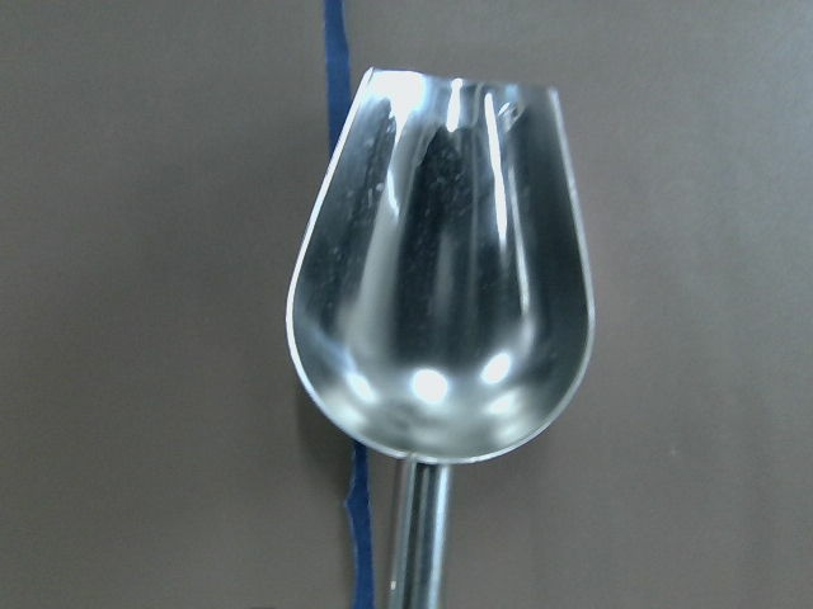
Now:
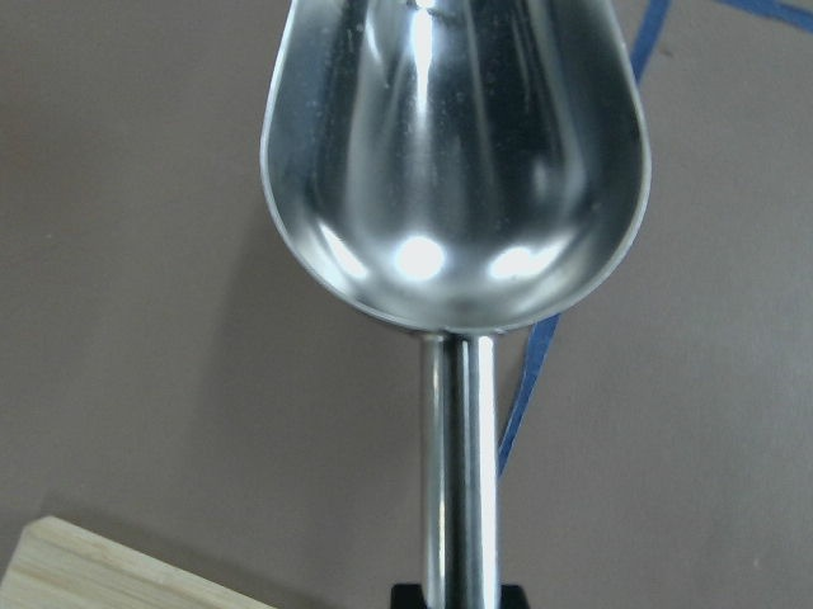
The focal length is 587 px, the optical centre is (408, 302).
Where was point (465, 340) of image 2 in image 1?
moved
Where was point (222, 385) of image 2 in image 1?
[30, 520]
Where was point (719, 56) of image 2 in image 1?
out of view
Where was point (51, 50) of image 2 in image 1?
out of view
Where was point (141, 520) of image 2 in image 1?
out of view
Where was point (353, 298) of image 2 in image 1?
moved
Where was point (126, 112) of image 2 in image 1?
out of view
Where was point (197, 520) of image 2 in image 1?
out of view
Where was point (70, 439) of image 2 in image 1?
out of view
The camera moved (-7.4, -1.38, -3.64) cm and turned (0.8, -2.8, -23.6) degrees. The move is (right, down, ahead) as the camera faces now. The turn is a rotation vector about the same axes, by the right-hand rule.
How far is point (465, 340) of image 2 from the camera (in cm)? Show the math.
In image 1: it moved, so can't triangulate
Depth by eye ≈ 12.4 cm
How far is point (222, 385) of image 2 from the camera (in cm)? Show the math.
In image 1: (30, 520)
Lens distortion: small
With the camera's turn undone = (30, 520) rotated by (-0.8, 2.8, 23.6) degrees = (13, 363)
Shift in x = 13 - 222 = -209 px
Pixels from centre = 13 - 408 = -395 px
Depth = (focal length × move right - pixels from centre × move ahead) / shift = (587 × (-7.4) - (-395) × (-3.64)) / (-209) = (-4343.8 - 1437.8) / (-209) = -5781.6 / (-209) = 27.7 cm
